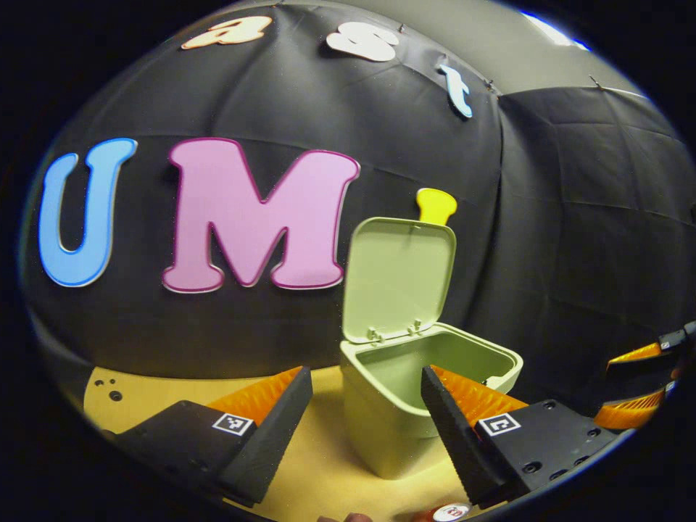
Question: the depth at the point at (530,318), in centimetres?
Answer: 66.2cm

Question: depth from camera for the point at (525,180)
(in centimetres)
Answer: 68.6cm

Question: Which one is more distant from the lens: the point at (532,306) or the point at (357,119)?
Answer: the point at (532,306)

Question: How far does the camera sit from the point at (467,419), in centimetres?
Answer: 6.8cm

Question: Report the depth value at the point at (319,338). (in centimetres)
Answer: 49.8cm

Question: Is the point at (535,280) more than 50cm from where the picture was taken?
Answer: yes

